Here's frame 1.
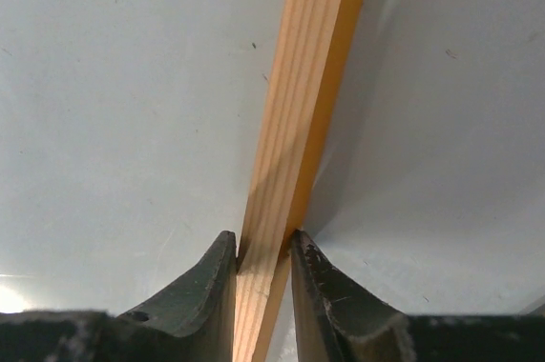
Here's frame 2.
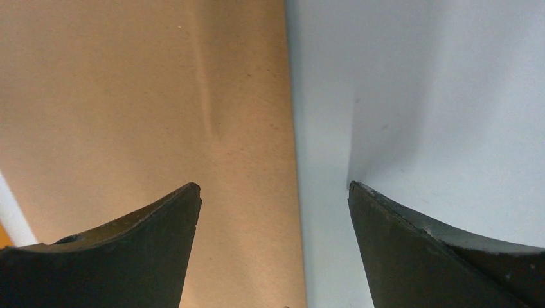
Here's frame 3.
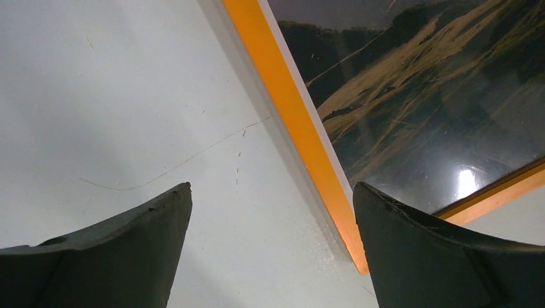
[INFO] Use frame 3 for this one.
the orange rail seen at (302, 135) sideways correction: 0.026 m right
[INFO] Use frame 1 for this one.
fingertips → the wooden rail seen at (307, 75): 0.060 m
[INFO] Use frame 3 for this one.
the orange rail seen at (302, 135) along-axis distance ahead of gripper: 0.084 m
